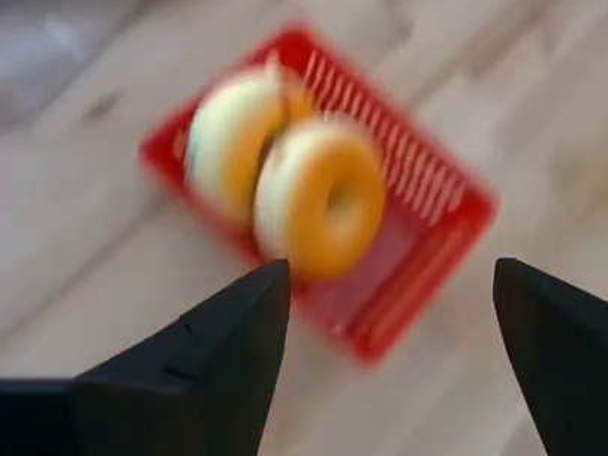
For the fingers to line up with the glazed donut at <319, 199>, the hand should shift 2.5 cm to the left.
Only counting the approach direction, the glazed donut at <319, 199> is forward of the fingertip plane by 11.3 cm.
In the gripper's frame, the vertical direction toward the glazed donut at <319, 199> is down.
